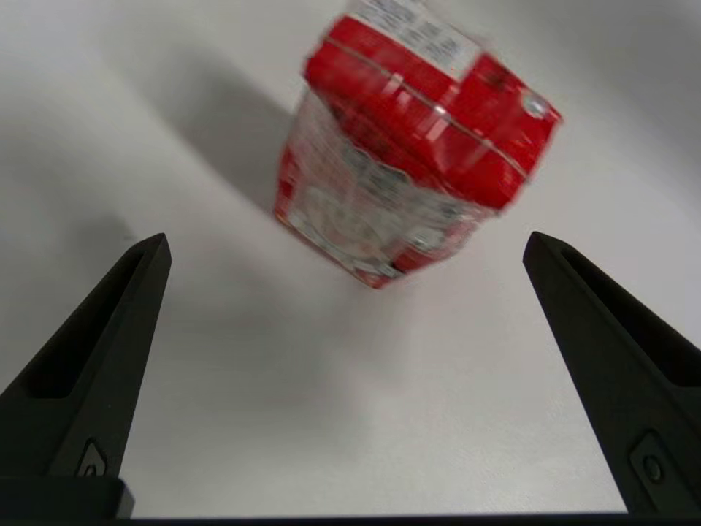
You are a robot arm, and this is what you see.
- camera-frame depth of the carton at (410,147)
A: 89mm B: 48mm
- A
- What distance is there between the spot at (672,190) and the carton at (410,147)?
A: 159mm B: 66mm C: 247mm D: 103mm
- A
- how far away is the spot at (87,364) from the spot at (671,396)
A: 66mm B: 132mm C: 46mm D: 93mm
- D
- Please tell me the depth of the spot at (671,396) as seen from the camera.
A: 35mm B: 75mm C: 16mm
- B
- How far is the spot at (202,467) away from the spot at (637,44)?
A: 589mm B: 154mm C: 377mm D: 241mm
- D
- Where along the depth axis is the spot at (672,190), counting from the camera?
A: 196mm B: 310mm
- A
